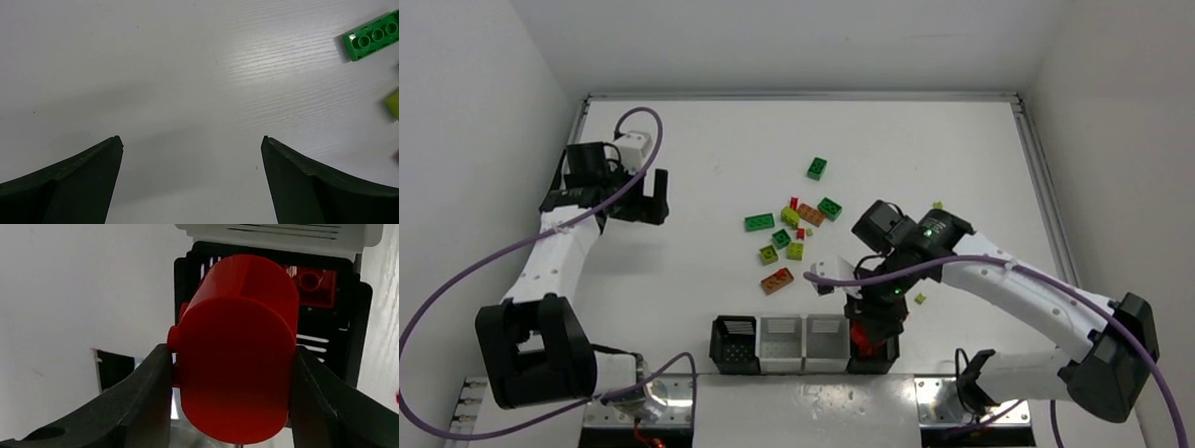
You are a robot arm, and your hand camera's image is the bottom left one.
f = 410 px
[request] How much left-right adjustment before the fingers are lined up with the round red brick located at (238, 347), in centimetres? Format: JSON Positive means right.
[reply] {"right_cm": 0.2}
